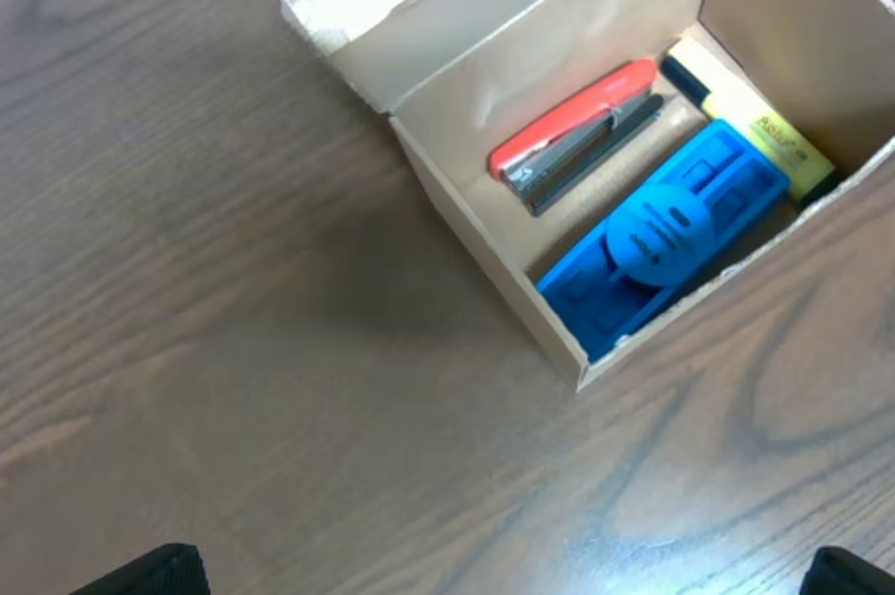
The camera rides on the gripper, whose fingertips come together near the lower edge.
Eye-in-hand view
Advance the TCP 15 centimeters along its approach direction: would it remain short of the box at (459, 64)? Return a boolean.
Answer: True
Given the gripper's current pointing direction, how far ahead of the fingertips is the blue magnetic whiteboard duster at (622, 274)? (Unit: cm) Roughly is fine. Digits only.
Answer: 24
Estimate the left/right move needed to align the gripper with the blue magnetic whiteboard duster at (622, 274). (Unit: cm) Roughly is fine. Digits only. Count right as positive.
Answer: +6
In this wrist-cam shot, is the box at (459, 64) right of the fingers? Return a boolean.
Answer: False
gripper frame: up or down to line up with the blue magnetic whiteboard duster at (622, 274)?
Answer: down
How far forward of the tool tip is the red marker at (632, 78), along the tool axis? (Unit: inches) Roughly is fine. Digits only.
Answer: 12
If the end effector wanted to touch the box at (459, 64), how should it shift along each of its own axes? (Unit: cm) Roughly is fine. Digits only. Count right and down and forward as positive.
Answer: [-2, -6, +22]
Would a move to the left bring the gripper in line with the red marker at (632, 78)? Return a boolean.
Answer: False
